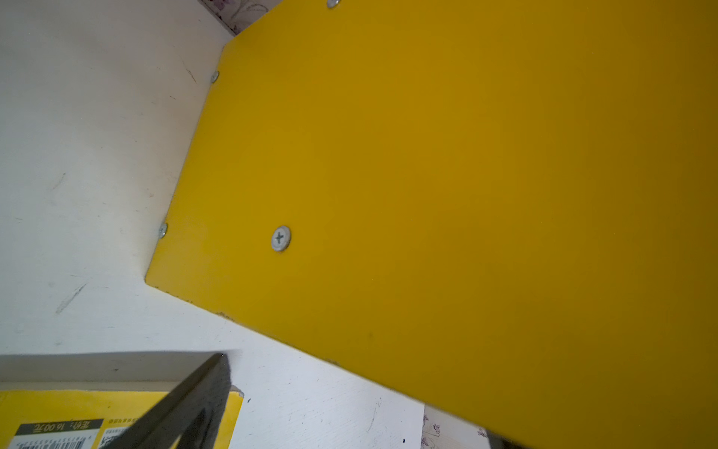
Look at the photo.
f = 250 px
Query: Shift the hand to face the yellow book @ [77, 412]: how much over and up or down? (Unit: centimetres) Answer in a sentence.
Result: Shift it 16 cm to the left and 7 cm down.
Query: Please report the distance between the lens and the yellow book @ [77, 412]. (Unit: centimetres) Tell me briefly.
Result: Depth: 15 cm.
